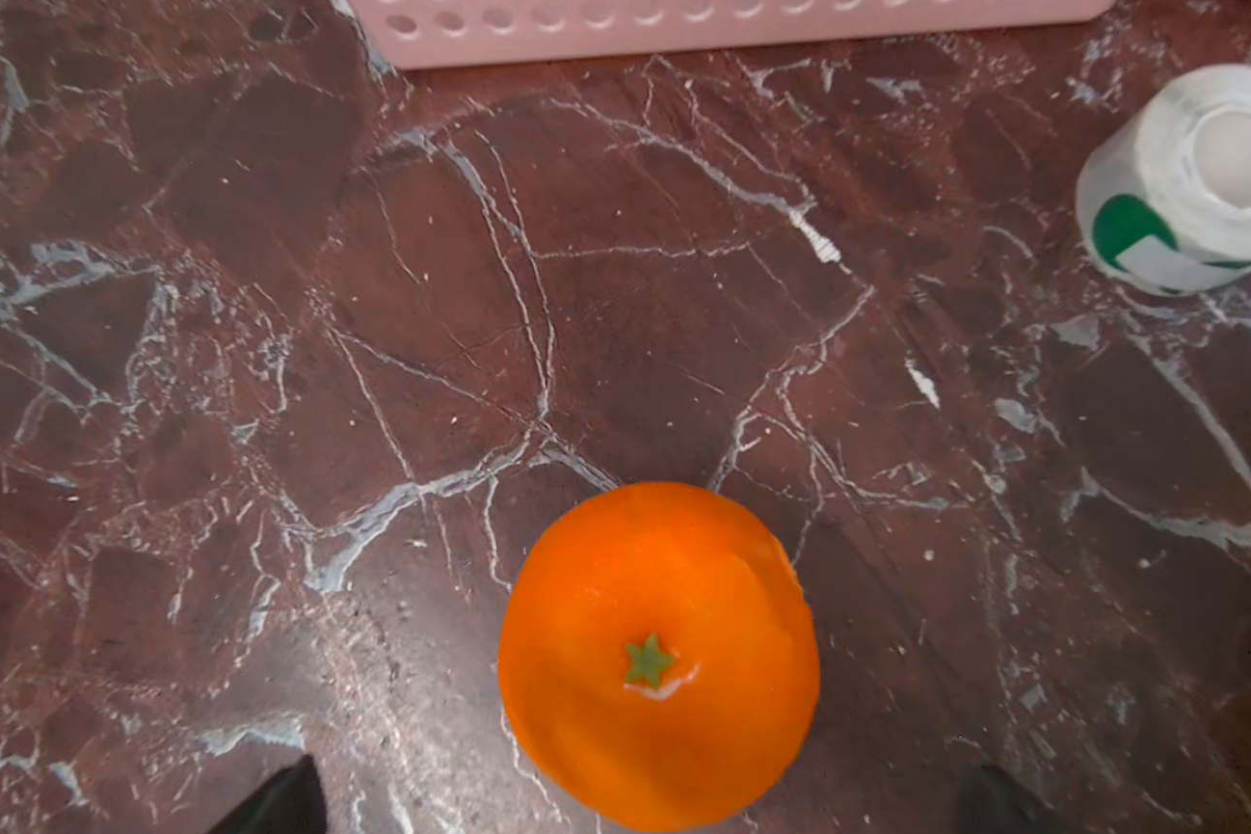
Q1. With y measured downward from the top of the image, whose center has the lower y number, the largest orange at (x=659, y=644) or the tape roll?
A1. the tape roll

Q2. To shift the view from the largest orange at (x=659, y=644) toward the tape roll, should the camera pan right or left?
A2. right

Q3. If the tape roll and the largest orange at (x=659, y=644) were accidentally swapped, on which side of the largest orange at (x=659, y=644) would the tape roll then be, right or left?
A3. left

